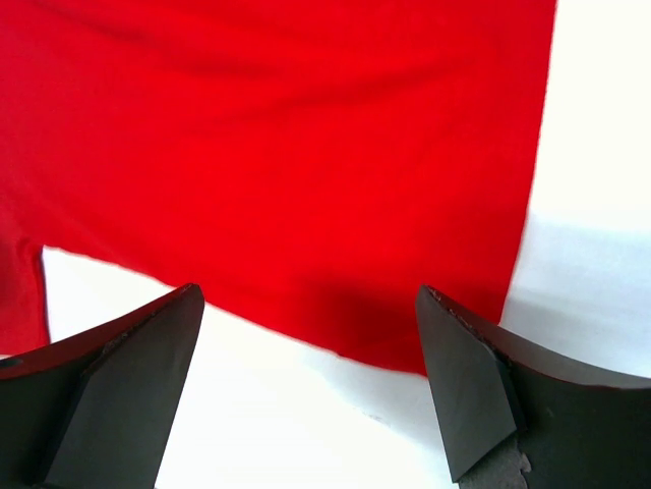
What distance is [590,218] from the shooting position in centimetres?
16.7

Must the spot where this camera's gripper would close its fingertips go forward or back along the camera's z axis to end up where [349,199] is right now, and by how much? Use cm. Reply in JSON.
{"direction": "forward", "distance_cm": 6.5}

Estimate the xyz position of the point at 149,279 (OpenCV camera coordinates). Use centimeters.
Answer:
(-13.4, 2.2, 30.1)

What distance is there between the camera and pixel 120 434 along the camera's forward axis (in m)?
0.09

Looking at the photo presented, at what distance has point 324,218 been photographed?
0.22 metres

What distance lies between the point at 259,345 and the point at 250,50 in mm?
180

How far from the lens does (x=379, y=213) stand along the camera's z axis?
0.21 meters

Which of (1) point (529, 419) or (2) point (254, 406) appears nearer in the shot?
(1) point (529, 419)

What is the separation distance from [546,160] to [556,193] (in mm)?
15

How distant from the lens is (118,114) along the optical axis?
283 millimetres

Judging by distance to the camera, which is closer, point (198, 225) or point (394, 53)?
point (394, 53)

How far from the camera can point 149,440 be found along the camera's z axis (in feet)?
0.35

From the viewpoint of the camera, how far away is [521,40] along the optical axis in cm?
16.7

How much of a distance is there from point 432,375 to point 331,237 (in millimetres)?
109

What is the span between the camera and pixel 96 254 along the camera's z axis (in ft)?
1.06

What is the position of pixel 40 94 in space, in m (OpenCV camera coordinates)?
(-0.232, -0.127, 0.319)

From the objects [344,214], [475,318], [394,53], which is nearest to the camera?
[475,318]

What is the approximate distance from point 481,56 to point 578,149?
58 mm

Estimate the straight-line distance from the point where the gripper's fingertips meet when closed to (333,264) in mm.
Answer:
77

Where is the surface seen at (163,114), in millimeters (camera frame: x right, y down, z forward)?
(-108, -90, 263)

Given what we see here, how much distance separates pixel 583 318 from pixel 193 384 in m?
0.26

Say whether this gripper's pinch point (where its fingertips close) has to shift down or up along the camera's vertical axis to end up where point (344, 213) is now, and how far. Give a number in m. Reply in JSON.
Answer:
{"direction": "up", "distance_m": 0.037}

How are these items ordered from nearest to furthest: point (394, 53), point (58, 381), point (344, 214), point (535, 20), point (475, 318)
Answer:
point (58, 381) < point (475, 318) < point (535, 20) < point (394, 53) < point (344, 214)

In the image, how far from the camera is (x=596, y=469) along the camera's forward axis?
5.7cm

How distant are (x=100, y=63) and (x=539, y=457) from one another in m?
0.34

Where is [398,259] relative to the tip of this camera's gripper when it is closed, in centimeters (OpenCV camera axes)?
(4.4, -1.2, 5.8)

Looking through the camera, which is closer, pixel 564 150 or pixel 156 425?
pixel 156 425
